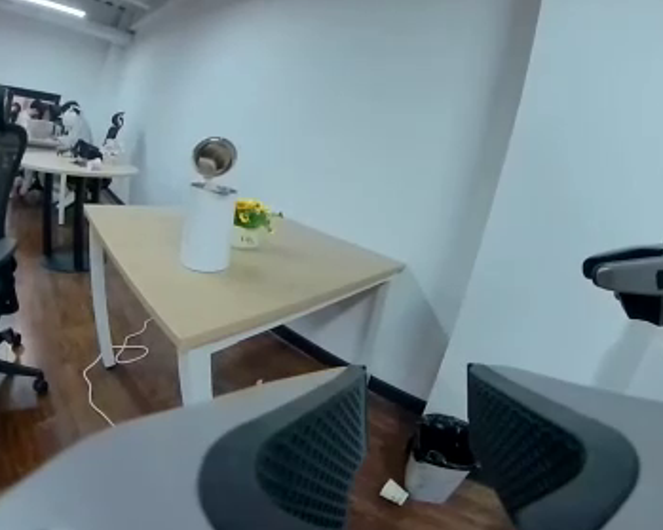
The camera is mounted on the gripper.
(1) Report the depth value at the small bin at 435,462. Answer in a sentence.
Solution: It's roughly 854 mm from the lens.
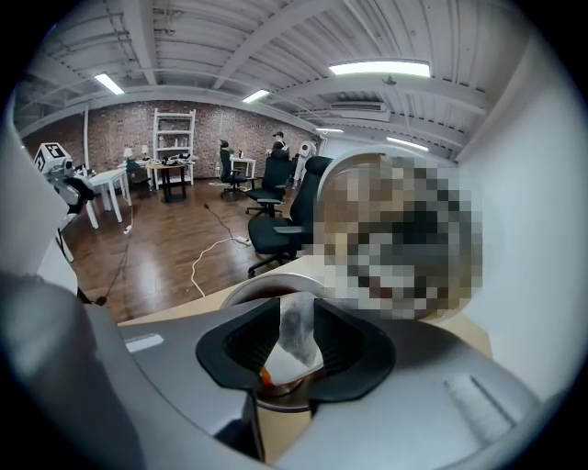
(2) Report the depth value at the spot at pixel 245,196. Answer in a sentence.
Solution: It's roughly 3236 mm from the lens.
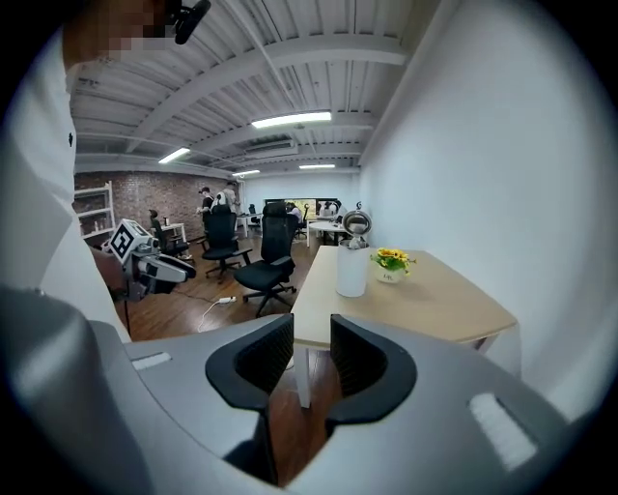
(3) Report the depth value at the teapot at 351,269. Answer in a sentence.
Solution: It's roughly 564 mm from the lens.
